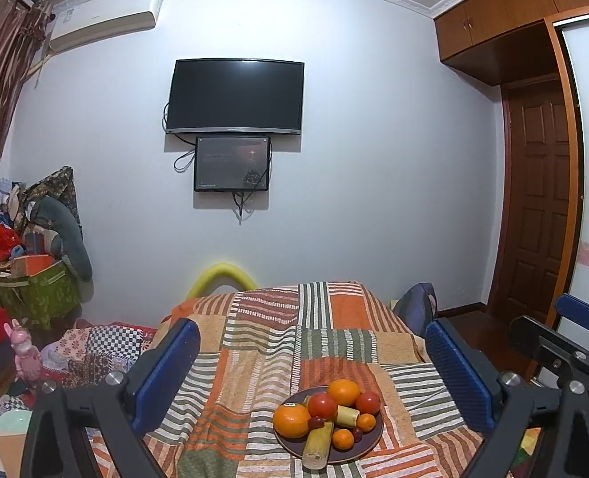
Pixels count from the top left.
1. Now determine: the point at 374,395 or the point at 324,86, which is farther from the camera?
the point at 324,86
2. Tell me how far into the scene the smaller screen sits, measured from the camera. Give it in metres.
1.33 metres
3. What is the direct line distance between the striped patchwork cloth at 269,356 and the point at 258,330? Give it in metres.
0.08 metres
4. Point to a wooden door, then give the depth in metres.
535,200, 1.42 metres
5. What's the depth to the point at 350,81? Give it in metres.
1.44 metres
